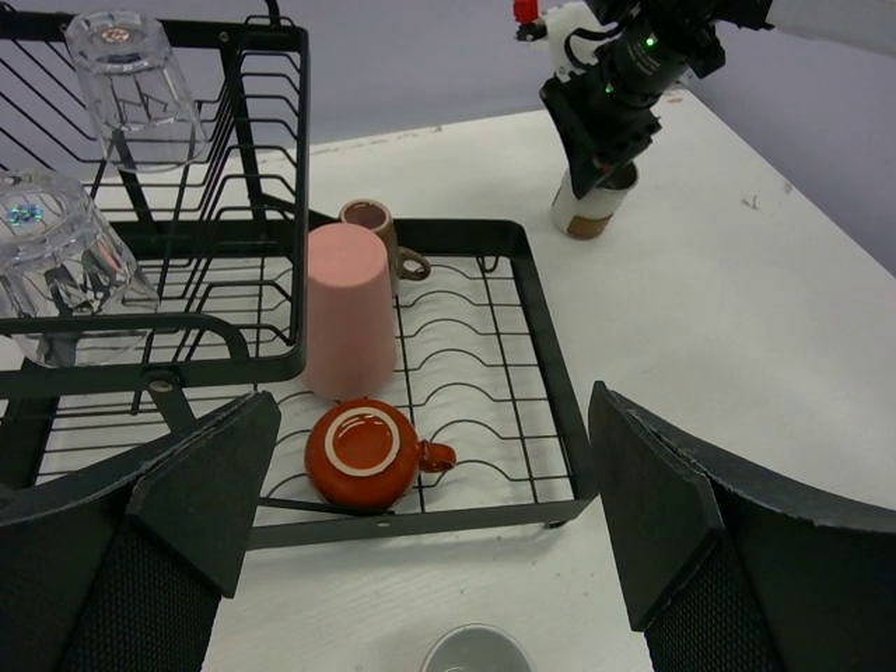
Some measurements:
The tall salmon-pink tumbler near (x=350, y=336) right of the gripper?
nope
The small brown cup near (x=368, y=213) sideways from the fingers: how far in meters? Digits only. Use signs: + is right.
-0.064
How much further along its pointing direction must the tool tip go to reach the level of the tall salmon-pink tumbler near (x=350, y=336) in meters? Digits only.
0.182
